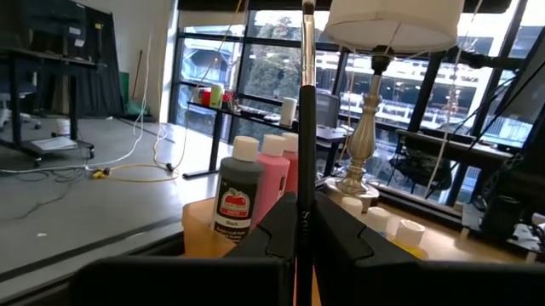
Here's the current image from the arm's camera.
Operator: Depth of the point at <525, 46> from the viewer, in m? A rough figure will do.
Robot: The depth is 2.60 m.
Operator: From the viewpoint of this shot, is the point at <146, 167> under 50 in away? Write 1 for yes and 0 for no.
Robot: 0
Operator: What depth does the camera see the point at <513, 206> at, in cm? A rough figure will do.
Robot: 53 cm from the camera.
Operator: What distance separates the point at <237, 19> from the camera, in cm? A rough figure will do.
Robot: That's 393 cm.
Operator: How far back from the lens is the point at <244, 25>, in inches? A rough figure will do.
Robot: It's 153 in away.
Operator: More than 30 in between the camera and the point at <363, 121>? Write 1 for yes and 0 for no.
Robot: 0
